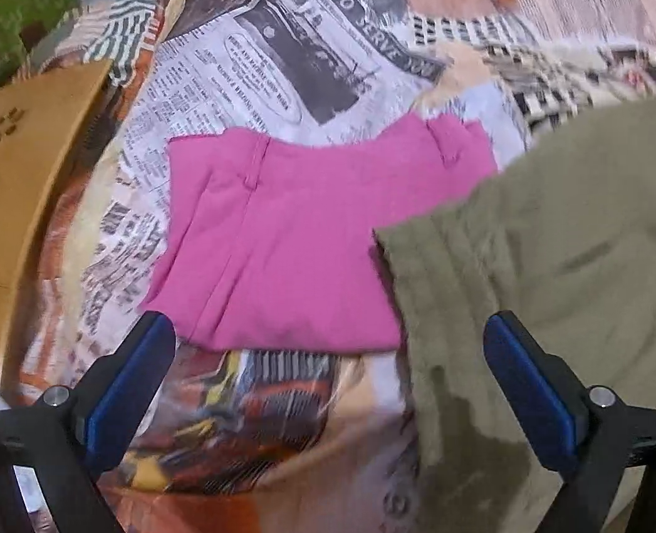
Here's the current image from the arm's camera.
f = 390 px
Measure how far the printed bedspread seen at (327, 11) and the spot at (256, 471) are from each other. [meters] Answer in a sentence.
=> The printed bedspread seen at (327, 11) and the spot at (256, 471) are 0.424 meters apart.
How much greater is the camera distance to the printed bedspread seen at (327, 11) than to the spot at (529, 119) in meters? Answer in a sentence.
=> The front-to-back separation from the spot at (529, 119) back to the printed bedspread seen at (327, 11) is 0.105 meters.
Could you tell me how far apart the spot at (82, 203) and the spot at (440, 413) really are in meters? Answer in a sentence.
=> As the crow flies, the spot at (82, 203) to the spot at (440, 413) is 0.321 meters.
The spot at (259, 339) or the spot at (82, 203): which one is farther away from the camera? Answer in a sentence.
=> Of the two, the spot at (259, 339) and the spot at (82, 203), the farther is the spot at (82, 203).
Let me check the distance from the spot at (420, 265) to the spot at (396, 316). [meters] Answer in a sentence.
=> The vector from the spot at (420, 265) to the spot at (396, 316) has a length of 0.042 meters.
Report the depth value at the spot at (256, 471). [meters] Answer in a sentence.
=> Seen from the camera, the spot at (256, 471) lies at a depth of 0.193 meters.
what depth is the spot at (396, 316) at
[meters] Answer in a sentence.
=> From where the picture was taken, the spot at (396, 316) is about 0.218 meters away.
